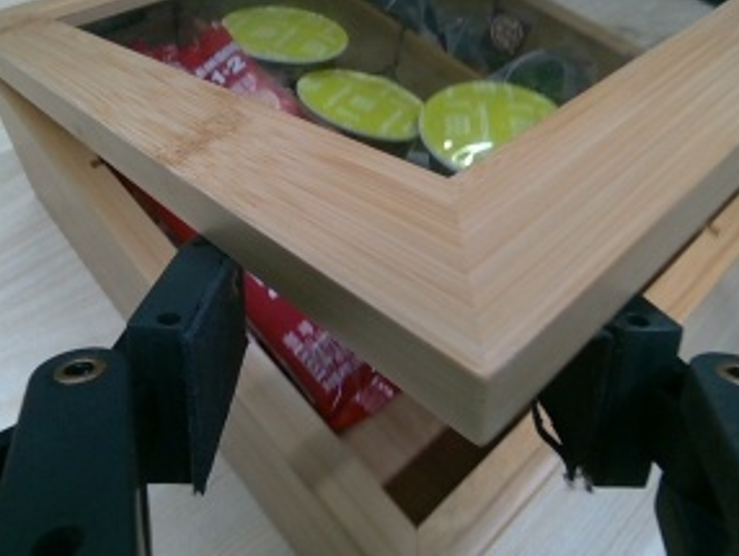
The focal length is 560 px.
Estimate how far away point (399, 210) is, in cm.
7.7
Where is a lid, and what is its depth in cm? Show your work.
Location: (288, 34)
Opposite edges: (233, 34), (344, 34)
Size in pixels = 344 - 233 = 111 px
Physical size ≈ 4.6 cm
Depth = focal length * physical size / size in pixels = 560 * 4.6 / 111 = 23.2 cm
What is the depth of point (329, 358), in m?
0.15
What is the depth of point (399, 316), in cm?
6.2
